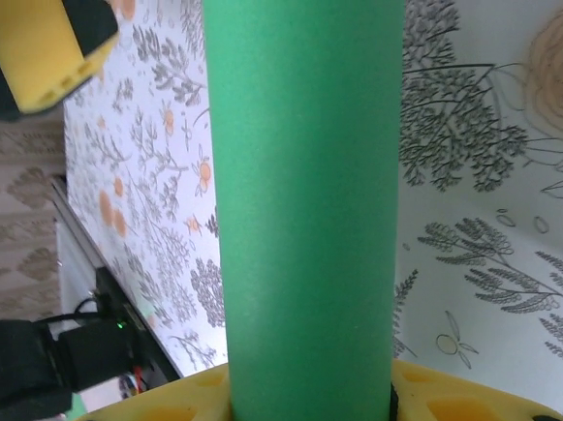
How far apart are the fingertips and the green paper located at (306, 72)?
7.0 centimeters
